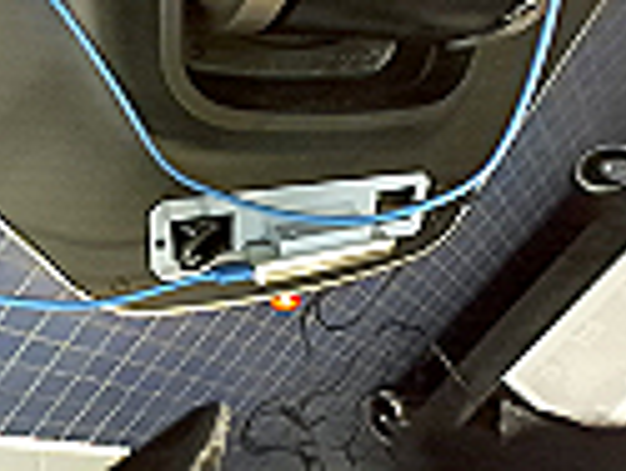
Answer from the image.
the spot at (267, 167) z distance from camera ... 11.3 inches
depth margin the spot at (463, 403) over the smooth dark grey shell at (7, 137) ... 32.1 inches
estimated depth of the spot at (503, 308) ... 53.2 inches
sensor-to-spot at (132, 378) distance ... 29.2 inches
the spot at (618, 238) camera distance ... 39.3 inches
the spot at (618, 238)–the smooth dark grey shell at (7, 137) distance ... 44.3 inches
depth of the spot at (72, 127) ... 8.7 inches
the spot at (232, 443) distance from lens ... 38.7 inches
